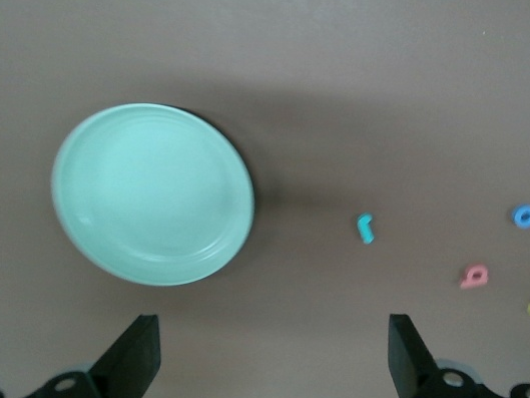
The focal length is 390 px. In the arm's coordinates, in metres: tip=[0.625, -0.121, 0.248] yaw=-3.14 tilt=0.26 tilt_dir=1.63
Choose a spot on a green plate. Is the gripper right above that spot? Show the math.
Green plate: at (152, 195)
Spot straight below the gripper: (285, 150)
Error right in the picture: about -0.143 m
Error up in the picture: about -0.046 m
Picture right, in the arm's axes = (cos(yaw), sin(yaw)) = (cos(-3.14), sin(-3.14)) = (-1.000, -0.002)
Picture up, in the arm's axes = (-sin(yaw), cos(yaw)) = (0.002, -1.000)
Move = error right * picture right + error up * picture up = -0.143 * (-1.000, -0.002) + (-0.046) * (0.002, -1.000) = (0.143, 0.046) m
New position = tip + move = (0.625, -0.121) + (0.143, 0.046) = (0.768, -0.075) m
Length of the move = sqrt(0.143^2 + 0.046^2) = 0.150 m
Lined up (within 0.02 m)? 0.150 >= 0.02, so no
